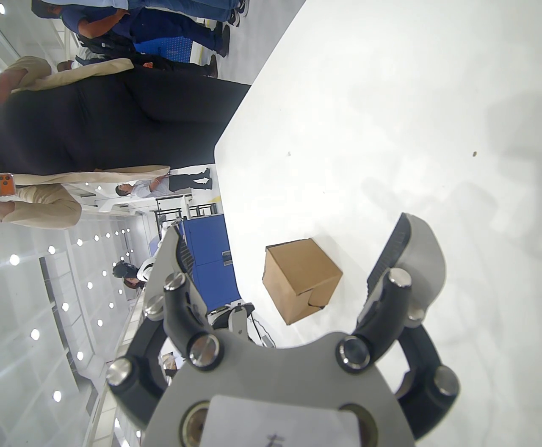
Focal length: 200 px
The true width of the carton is 10.6 cm.
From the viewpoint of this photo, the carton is 26.4 cm away.
